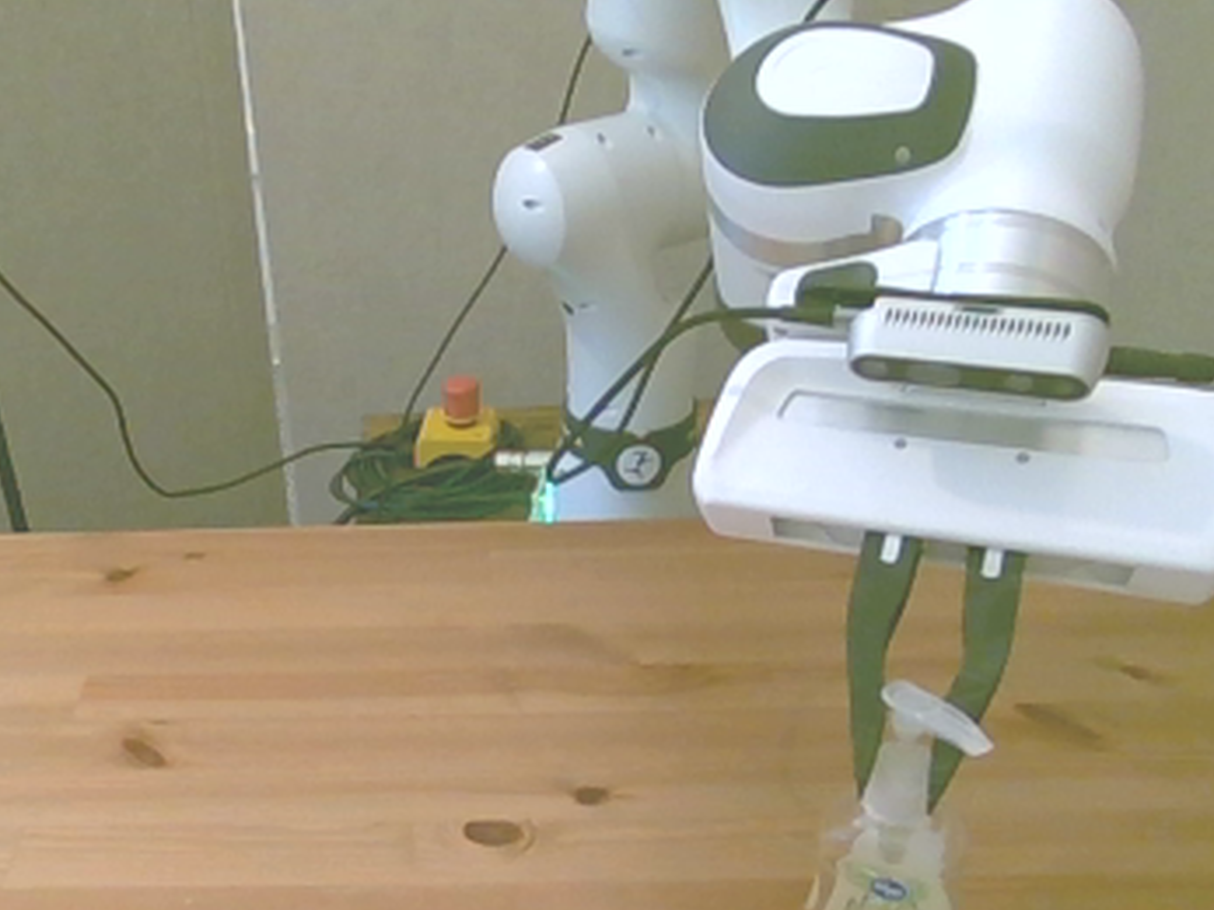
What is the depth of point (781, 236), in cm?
58.7
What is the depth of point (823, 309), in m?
0.551
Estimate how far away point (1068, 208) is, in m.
0.527
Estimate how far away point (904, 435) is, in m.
0.537
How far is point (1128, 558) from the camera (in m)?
0.495
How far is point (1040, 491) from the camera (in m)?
0.511
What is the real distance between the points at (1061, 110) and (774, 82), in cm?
11.0
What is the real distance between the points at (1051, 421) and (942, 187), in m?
0.105
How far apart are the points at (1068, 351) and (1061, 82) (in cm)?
11.3
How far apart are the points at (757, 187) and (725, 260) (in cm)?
6.5
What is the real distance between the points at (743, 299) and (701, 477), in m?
0.133
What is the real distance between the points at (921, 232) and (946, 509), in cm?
11.9
